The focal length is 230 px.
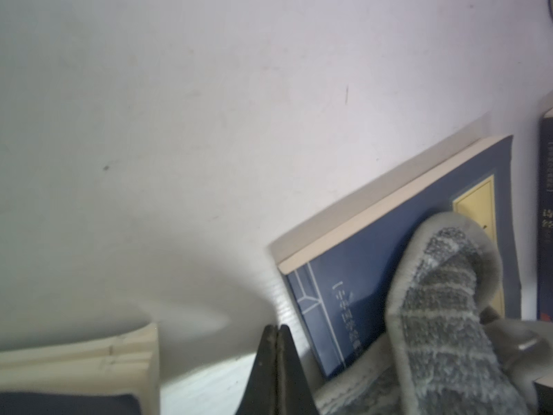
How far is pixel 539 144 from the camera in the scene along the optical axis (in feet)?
0.447

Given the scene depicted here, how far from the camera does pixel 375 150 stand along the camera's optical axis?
0.310 ft

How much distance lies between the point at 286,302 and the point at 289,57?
8.4cm

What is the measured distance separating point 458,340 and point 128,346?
11.8cm

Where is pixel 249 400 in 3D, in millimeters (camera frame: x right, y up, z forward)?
(-7, -47, 61)

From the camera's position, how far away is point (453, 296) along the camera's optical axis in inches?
3.85

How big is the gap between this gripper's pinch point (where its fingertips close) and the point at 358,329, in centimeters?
3.7

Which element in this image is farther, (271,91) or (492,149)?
(492,149)

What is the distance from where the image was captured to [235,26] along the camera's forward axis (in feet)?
0.225

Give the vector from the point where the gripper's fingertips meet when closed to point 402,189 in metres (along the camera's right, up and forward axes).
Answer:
(0.054, 0.057, 0.006)

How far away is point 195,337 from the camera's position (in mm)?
83

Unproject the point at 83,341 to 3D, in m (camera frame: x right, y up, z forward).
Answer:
(-0.058, -0.037, 0.070)

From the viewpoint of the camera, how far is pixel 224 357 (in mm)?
89

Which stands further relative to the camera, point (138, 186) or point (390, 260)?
point (390, 260)

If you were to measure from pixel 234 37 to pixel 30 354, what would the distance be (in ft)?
0.334

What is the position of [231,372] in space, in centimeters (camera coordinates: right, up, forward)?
(-1.7, -6.0, 9.1)

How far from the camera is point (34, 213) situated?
0.200ft

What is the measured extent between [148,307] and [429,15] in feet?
0.476

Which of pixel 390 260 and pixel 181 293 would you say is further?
pixel 390 260

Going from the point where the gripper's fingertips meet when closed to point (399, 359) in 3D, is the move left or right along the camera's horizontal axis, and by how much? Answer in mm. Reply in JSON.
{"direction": "right", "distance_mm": 49}

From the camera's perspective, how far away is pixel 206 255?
0.079 metres

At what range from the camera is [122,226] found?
2.70 inches

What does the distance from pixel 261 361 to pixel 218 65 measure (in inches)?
3.39

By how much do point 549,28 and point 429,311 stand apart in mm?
153

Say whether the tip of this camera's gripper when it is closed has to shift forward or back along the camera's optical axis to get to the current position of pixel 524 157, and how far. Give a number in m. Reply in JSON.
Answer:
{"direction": "forward", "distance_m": 0.038}
